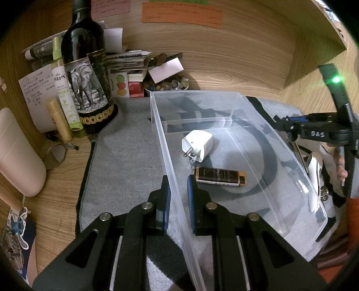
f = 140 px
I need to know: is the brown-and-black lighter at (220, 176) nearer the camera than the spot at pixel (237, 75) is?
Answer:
yep
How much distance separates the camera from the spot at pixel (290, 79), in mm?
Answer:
358
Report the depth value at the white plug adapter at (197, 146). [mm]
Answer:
183
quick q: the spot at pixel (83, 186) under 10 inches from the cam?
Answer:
yep
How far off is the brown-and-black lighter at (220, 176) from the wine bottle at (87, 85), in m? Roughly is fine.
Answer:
0.22
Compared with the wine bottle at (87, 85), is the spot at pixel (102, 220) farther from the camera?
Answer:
nope
